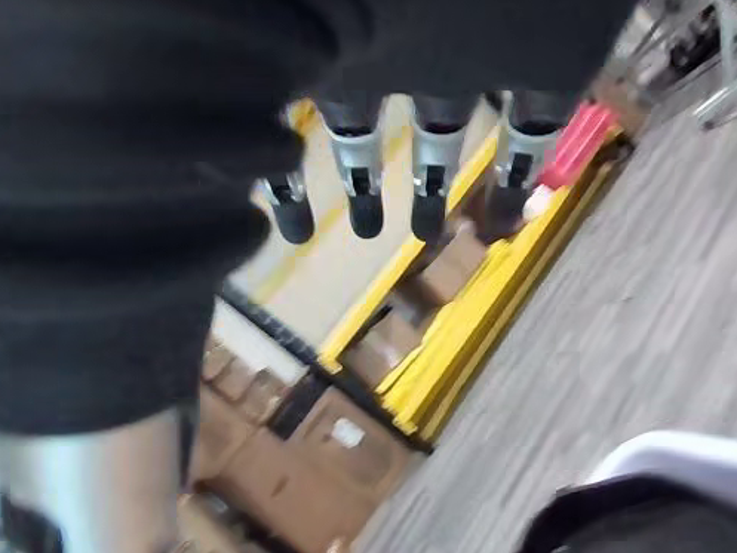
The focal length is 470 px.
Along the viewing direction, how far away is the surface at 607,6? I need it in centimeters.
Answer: 7.5 centimetres
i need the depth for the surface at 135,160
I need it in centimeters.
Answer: 5.4 centimetres
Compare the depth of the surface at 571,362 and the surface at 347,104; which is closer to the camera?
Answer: the surface at 347,104
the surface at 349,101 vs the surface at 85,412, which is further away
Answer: the surface at 349,101
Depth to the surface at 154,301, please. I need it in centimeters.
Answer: 6.4 centimetres
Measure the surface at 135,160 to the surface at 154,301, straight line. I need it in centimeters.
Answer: 1.9 centimetres
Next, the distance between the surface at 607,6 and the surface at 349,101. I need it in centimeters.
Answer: 4.6 centimetres
